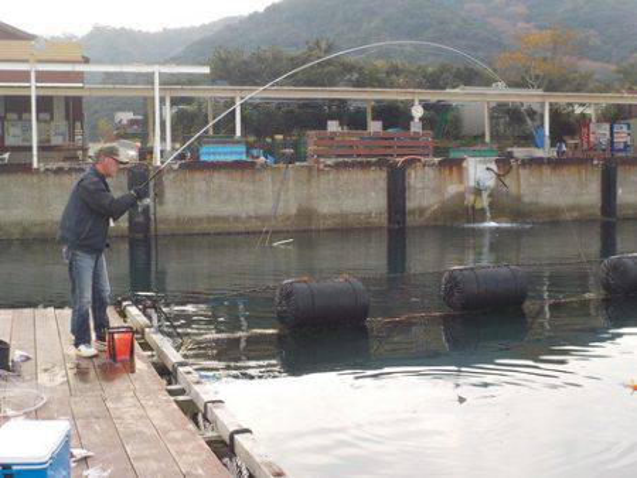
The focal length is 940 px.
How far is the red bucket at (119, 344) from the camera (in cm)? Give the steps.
Opposite edges: (120, 325), (120, 362)
Real span: about 31.0 cm
Span in pixels = 362 - 325 = 37 px
Depth = focal length * real span / span in pixels = 940 * 31.0 / 37 = 787.6 cm
